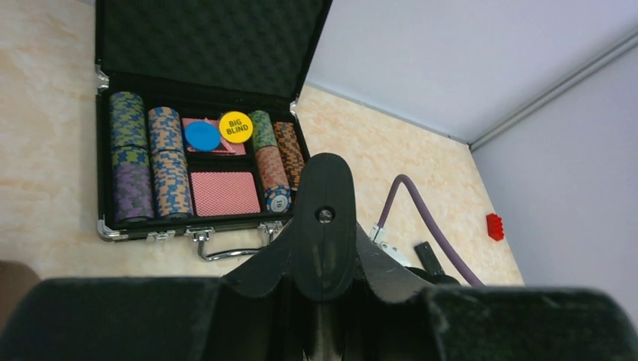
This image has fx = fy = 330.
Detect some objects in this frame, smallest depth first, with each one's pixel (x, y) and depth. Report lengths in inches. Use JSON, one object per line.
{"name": "black poker case", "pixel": [192, 58], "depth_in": 18.2}
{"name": "blue round button", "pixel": [202, 136], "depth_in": 18.5}
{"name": "poker chip", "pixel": [272, 175], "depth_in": 18.8}
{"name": "yellow big blind button", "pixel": [235, 127], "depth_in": 19.7}
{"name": "poker chip", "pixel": [263, 135], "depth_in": 20.0}
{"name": "poker chip", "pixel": [293, 162], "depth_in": 20.4}
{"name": "red plastic block", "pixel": [494, 222], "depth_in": 31.7}

